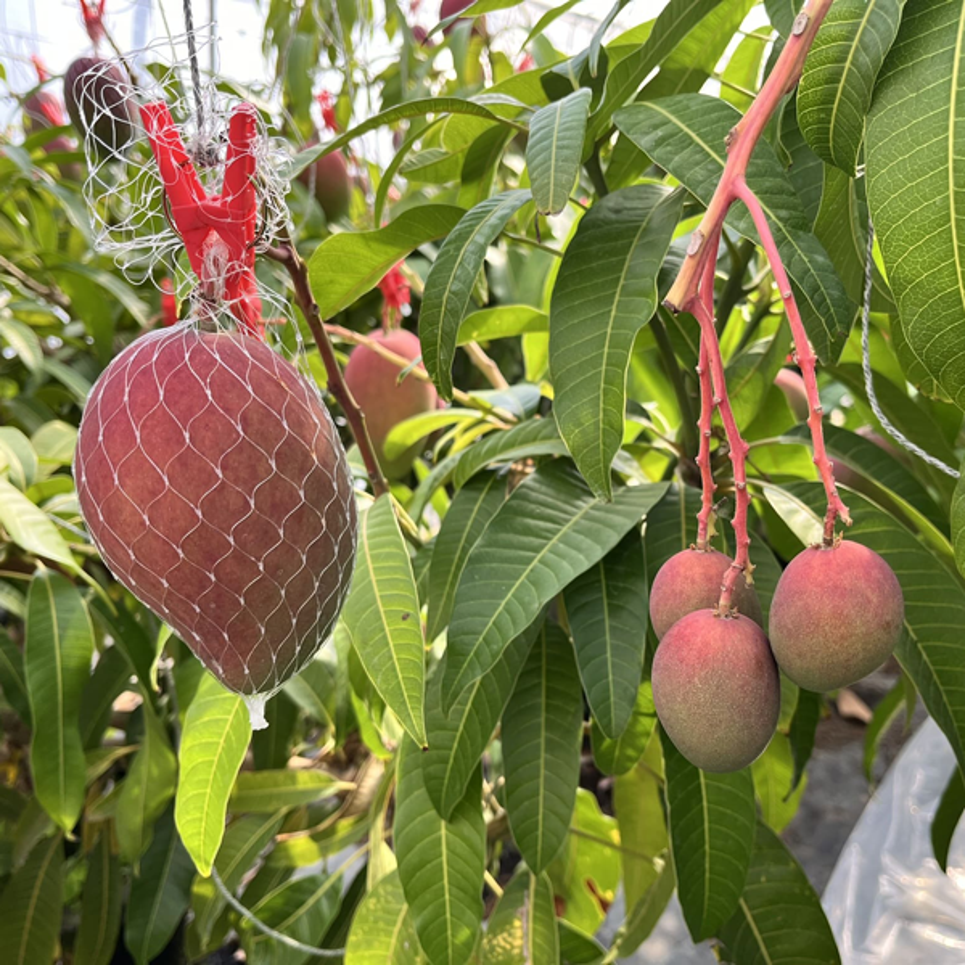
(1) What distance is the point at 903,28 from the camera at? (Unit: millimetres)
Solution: 429 millimeters
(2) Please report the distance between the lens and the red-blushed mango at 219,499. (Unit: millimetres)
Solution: 449 millimeters
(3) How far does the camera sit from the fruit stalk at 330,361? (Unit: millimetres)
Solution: 560 millimeters
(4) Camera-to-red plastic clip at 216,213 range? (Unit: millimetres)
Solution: 461 millimeters
